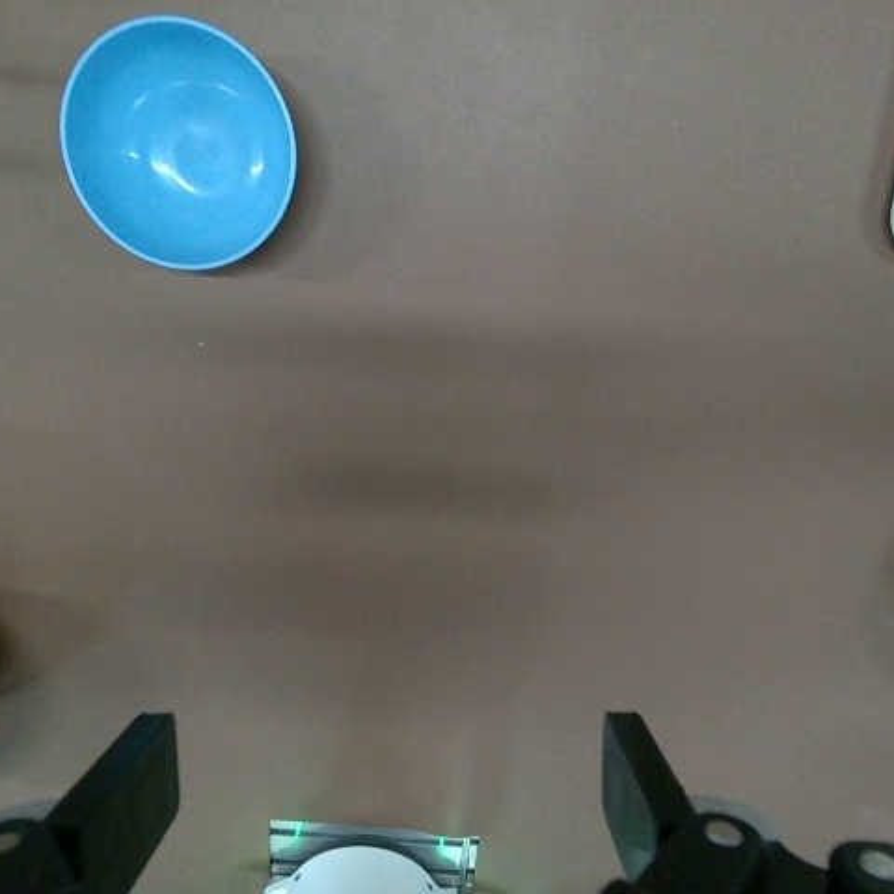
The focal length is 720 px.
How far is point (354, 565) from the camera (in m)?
0.563
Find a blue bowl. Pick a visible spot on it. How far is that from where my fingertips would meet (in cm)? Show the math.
Where the fingertips would meet: pixel (392, 728), depth ≈ 16.4 cm
Blue bowl: pixel (177, 135), depth ≈ 44.2 cm
Ahead = object depth − fingertip depth = 44.2 − 16.4 = 27.8 cm
Right of the fingertips ≈ -15.0 cm
Down from the fingertips ≈ -26.0 cm
Distance = √(ahead² + right² + down²) = √(27.8² + (-15.0)² + (-26.0)²) = 40.9 cm
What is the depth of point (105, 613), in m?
0.581
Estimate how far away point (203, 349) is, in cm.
50.4
